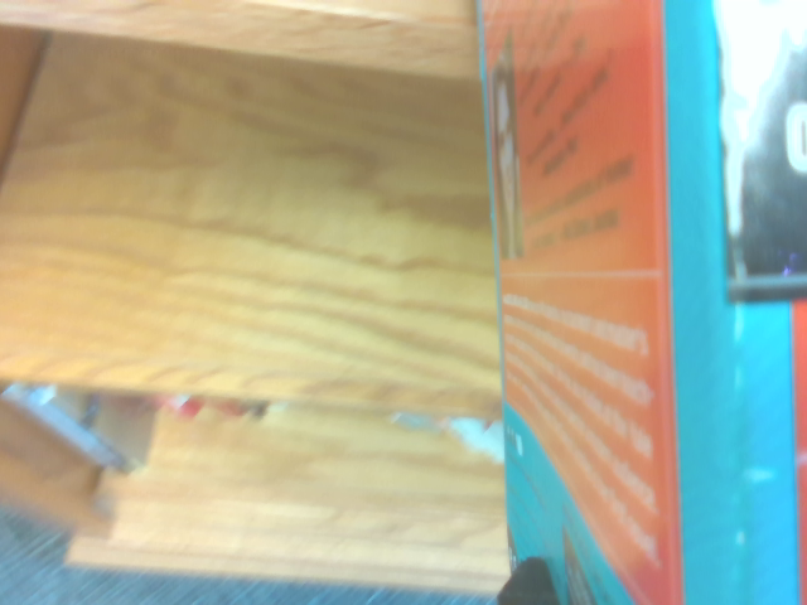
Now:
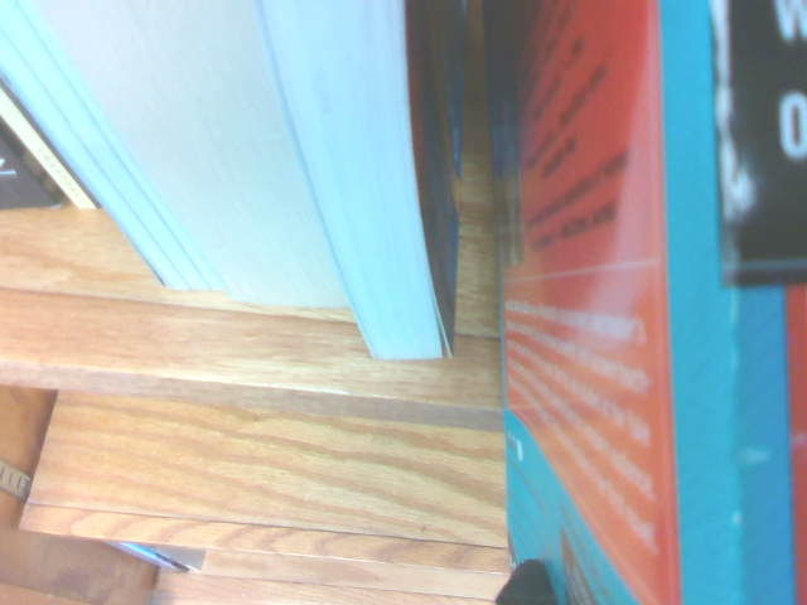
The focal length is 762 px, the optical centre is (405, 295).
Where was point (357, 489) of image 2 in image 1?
[282, 334]
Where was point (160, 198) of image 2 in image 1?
out of view
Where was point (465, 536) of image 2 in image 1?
[387, 375]
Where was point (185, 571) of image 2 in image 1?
[128, 471]
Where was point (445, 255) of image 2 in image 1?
out of view
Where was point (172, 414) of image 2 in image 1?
[96, 265]
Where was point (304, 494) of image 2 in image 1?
[229, 339]
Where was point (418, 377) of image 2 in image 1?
out of view
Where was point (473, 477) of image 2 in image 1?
[396, 322]
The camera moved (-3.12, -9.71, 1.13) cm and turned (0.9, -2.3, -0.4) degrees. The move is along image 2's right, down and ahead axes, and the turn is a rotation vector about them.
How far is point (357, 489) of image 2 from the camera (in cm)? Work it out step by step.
In image 1: (282, 334)
Lens distortion: small
With the camera's turn undone = (282, 334) rotated by (-0.9, 2.3, 0.4) degrees = (313, 345)
Parallax in y = 345 - 489 = -144 px
Pixels from centre = 345 - 295 = 50 px
Depth = (focal length × move down - pixels from centre × move ahead) / parallax = (762 × (-9.71) - 50 × 1.13) / (-144) = (-7399.02 - 56.5) / (-144) = -7455.52 / (-144) = 51.8 cm
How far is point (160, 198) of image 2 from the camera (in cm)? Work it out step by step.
In image 1: out of view, so can't triangulate
Estimated depth ≈ 15.2 cm
